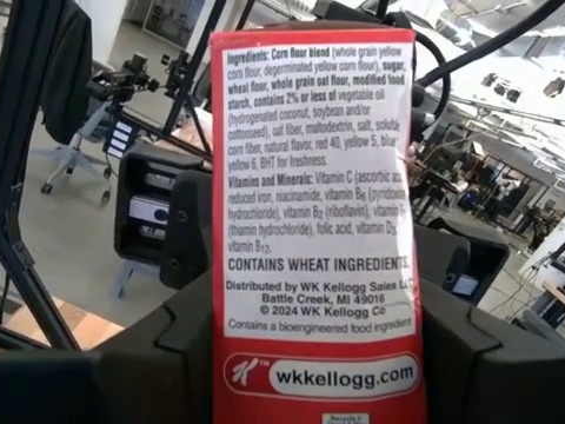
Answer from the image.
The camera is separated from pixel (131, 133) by 1756 millimetres.
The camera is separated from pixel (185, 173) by 154 millimetres.
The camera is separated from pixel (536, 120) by 4849 millimetres.
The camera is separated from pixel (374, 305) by 71 millimetres.
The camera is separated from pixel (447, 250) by 164 millimetres.
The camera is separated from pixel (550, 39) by 4698 millimetres.
